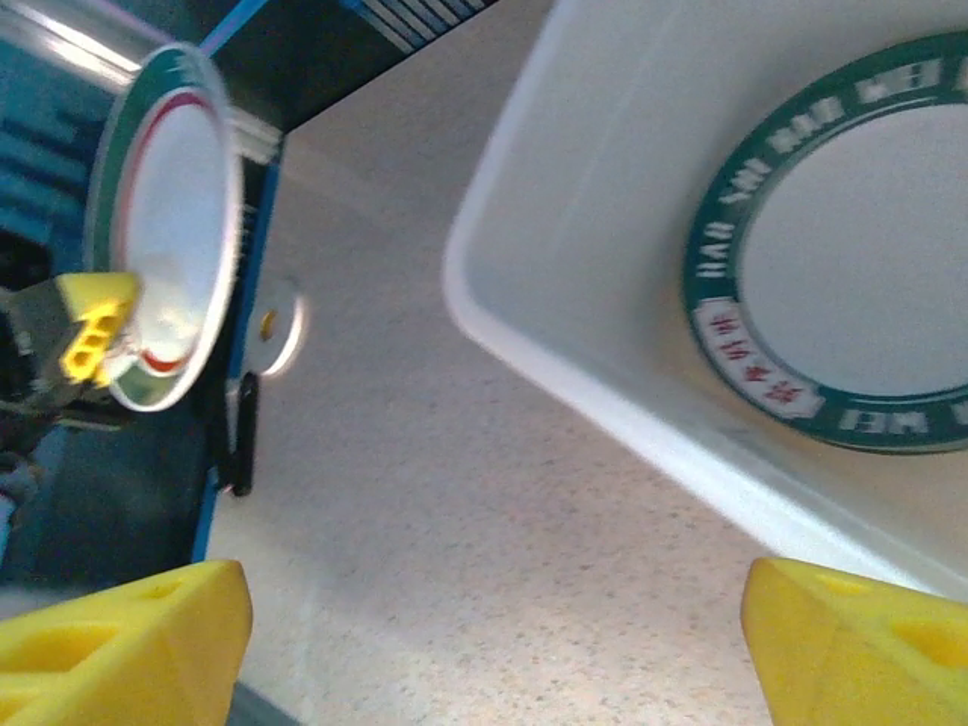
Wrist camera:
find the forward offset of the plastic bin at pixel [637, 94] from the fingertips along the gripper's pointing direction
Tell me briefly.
240 millimetres or so.
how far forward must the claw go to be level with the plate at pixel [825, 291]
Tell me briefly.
198 millimetres from the fingertips.
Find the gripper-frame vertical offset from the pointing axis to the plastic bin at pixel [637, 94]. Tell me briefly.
It's 66 millimetres up in the gripper's frame.
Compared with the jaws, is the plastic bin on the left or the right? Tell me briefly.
That's right.
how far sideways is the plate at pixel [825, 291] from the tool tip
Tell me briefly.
It comes to 158 millimetres right.
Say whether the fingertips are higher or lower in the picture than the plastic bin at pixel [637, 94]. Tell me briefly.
In the picture, the fingertips appear lower than the plastic bin at pixel [637, 94].
